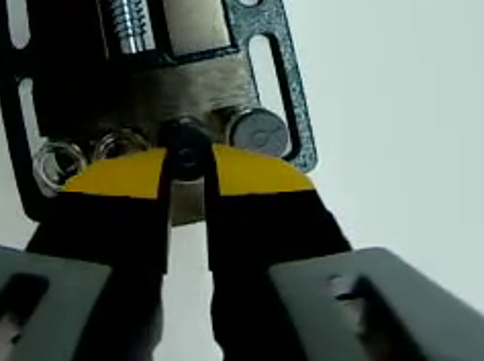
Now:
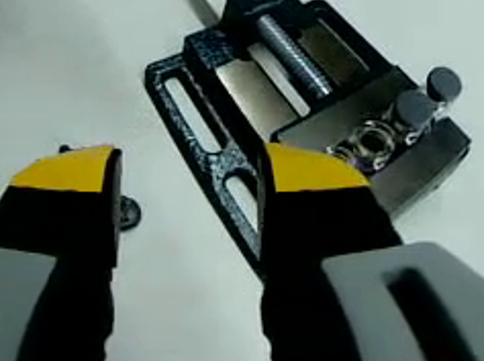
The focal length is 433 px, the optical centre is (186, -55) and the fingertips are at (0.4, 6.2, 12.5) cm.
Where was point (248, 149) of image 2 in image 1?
[50, 62]
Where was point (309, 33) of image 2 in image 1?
out of view
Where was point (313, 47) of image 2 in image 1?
out of view
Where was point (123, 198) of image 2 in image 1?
out of view
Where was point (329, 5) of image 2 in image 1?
out of view
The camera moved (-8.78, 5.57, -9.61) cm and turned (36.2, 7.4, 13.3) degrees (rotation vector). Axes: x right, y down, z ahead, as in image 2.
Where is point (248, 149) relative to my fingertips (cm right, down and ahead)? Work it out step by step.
In image 1: (50, 62)
Lens distortion: noticeable, but triangulation still works here
With the camera's turn undone = (50, 62) rotated by (-36.2, -7.4, -13.3) degrees = (-23, 583)
Shift in y = 583 − 149 = 434 px
Pixels from centre = 583 − (-55) = 638 px
Depth = (focal length × move down − pixels from centre × move ahead) ÷ shift = (433 × 5.57 − 638 × (-9.61)) ÷ 434 = (2411.81 − (-6131.18)) ÷ 434 = 8542.99 ÷ 434 = 19.7 cm
Right of the camera ≈ 3.1 cm
Down from the camera ≈ 10.2 cm
Offset = (right, down, depth) − fingertips = (3.1, 10.2, 19.7) − (0.4, 6.2, 12.5) = (2.7, 4.0, 7.2) cm
If I closed now, would that point be between the fingertips? no
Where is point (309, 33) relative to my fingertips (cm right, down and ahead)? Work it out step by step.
In image 1: out of view, so can't triangulate
Depth ≈ 24.5 cm
Right of the camera ≈ 7.3 cm
Down from the camera ≈ 5.2 cm
Offset = (right, down, depth) − fingertips = (7.3, 5.2, 24.5) − (0.4, 6.2, 12.5) = (6.9, -1.0, 12.0) cm
If I closed now, would that point be between the fingertips? no
